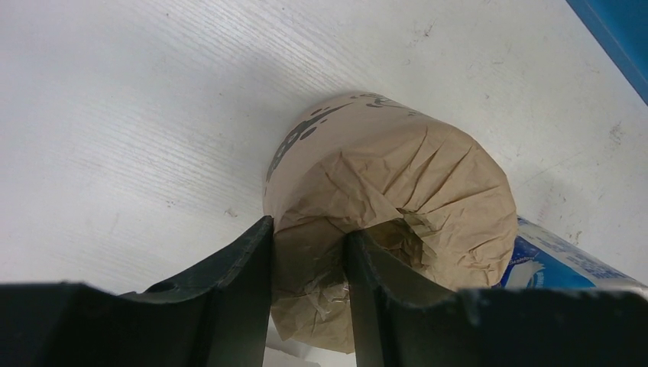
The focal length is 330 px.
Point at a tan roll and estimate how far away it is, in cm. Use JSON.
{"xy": [397, 180], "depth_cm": 12.2}
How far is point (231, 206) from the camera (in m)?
0.235
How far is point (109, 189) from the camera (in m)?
0.216
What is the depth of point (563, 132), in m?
0.265
